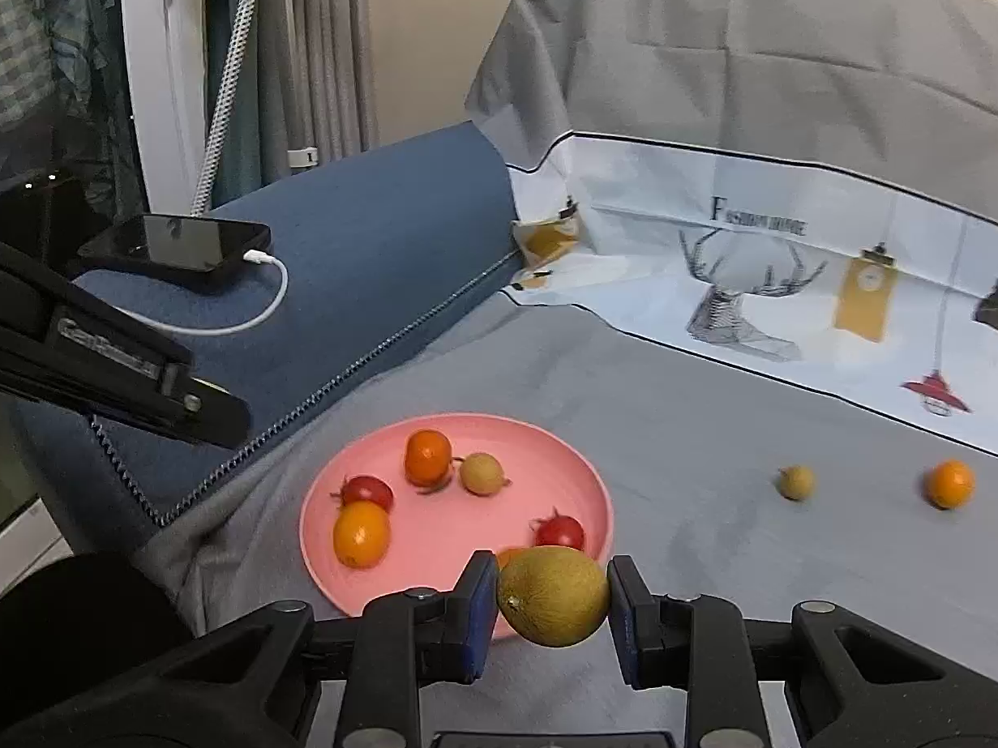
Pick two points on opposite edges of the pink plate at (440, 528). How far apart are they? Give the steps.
Real size ≈ 19.8 cm
Edges: (299, 534), (595, 473)
Size in the image = sqrt((595 - 299)^2 + (534 - 473)^2) = 302 px
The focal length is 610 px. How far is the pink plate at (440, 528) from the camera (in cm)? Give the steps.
Distance from the camera = focal length * real size / size in the image = 610 * 19.8 / 302 = 40.0 cm
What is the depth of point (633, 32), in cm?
60.5
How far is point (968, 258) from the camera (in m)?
0.552
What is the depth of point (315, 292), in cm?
42.1
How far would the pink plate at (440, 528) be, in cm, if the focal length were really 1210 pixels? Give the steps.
Distance from the camera = focal length * real size / size in the image = 1210 * 19.8 / 302 = 79.3 cm
